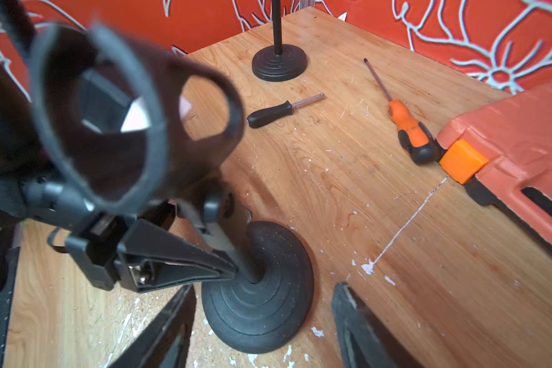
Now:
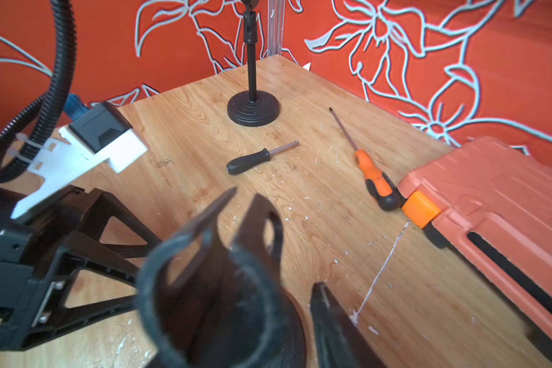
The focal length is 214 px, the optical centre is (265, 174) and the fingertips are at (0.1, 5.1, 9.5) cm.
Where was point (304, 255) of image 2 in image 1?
[321, 205]
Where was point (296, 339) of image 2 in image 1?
[304, 277]
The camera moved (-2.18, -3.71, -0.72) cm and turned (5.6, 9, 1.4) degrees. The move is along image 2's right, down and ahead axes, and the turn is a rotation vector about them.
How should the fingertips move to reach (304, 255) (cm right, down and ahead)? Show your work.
In image 1: (321, 205)
Lens distortion: small, but non-square pixels can throw off triangulation
Estimated depth ≈ 27.4 cm
Right of the camera ≈ 5.0 cm
Down from the camera ≈ 9.8 cm
Offset = (right, down, depth) − fingertips = (5.0, 9.8, 27.4) − (0.1, 5.1, 9.5) = (4.9, 4.7, 17.9) cm
Between the fingers? no
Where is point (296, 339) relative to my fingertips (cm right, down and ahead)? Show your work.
In image 1: (304, 277)
Lens distortion: small, but non-square pixels can throw off triangulation
Estimated depth ≈ 21.1 cm
Right of the camera ≈ 3.1 cm
Down from the camera ≈ 15.2 cm
Offset = (right, down, depth) − fingertips = (3.1, 15.2, 21.1) − (0.1, 5.1, 9.5) = (3.0, 10.1, 11.6) cm
Between the fingers? no
